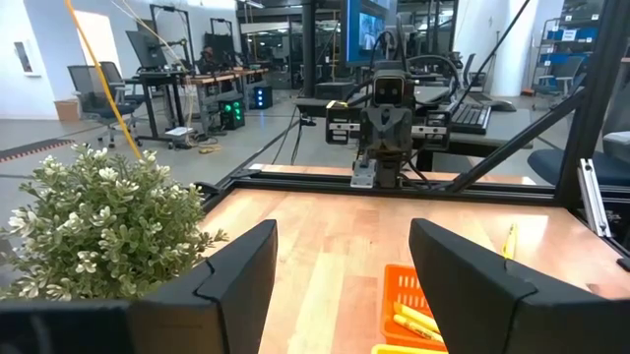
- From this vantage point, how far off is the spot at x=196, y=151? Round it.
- about 392 centimeters
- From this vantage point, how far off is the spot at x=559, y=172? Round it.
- about 65 centimeters
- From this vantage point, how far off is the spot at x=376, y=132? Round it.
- about 45 centimeters
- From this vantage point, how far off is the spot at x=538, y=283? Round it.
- about 6 centimeters
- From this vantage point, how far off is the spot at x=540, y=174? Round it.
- about 176 centimeters
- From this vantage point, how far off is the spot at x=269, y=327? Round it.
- about 38 centimeters
